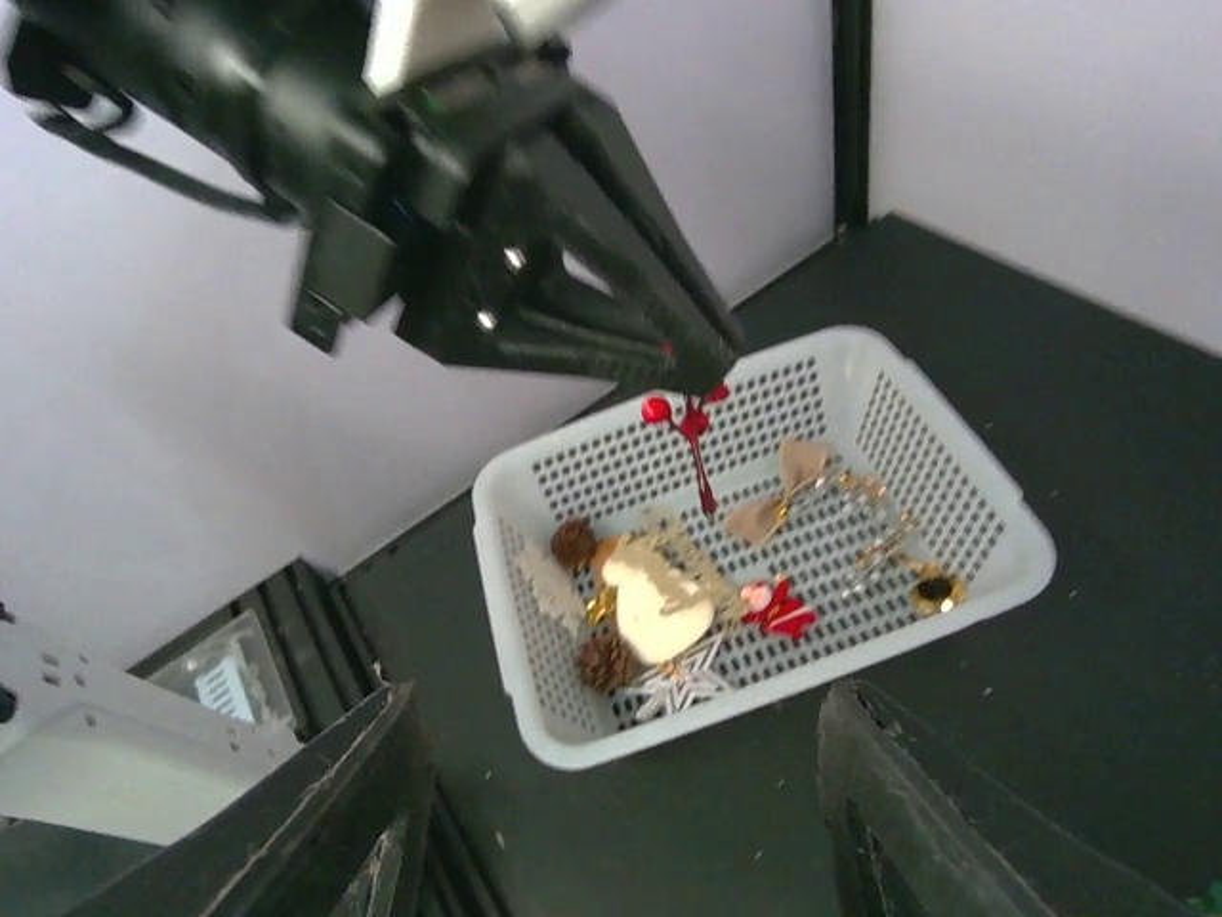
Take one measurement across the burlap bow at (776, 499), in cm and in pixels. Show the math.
Physical span ≈ 10.3 cm
Edges: (747, 539), (818, 444)
Apparent span = √((818 − 747)² + (539 − 444)²) = 119 px
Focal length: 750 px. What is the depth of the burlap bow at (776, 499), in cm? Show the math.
Depth = focal length × physical span / apparent span = 750 × 10.3 / 119 = 64.9 cm
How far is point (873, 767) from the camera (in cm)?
7.6
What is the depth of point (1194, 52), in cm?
52.1
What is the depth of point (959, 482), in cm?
51.2
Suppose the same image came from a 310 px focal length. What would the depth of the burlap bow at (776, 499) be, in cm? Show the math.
Depth = focal length × physical span / apparent span = 310 × 10.3 / 119 = 26.8 cm
